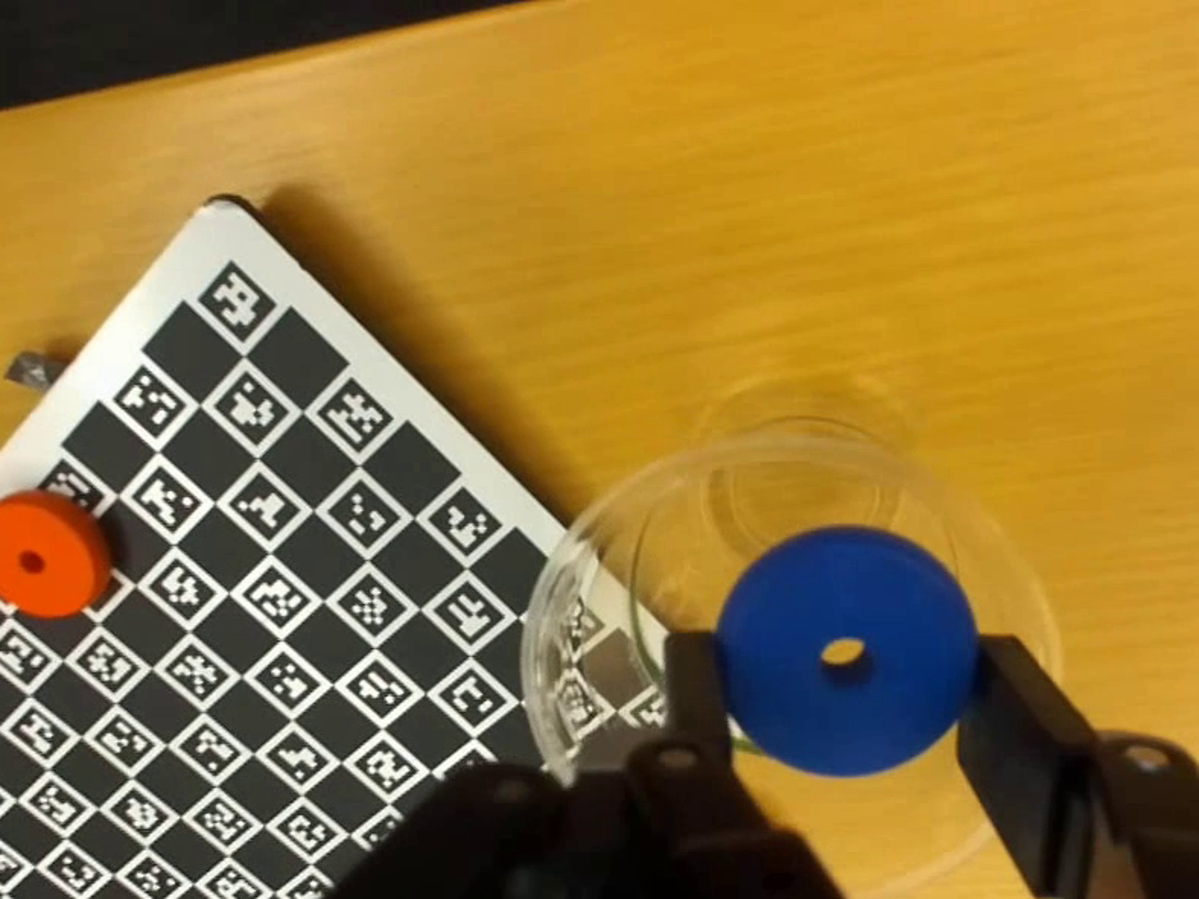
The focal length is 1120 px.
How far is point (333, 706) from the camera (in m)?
0.335
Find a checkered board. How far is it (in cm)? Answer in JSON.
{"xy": [87, 788], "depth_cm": 36.2}
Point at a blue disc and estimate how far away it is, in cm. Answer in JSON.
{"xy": [845, 717], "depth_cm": 16.6}
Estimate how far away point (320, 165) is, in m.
0.287
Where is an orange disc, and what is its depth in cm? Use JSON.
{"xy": [40, 542], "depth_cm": 31.1}
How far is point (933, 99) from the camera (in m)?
0.258
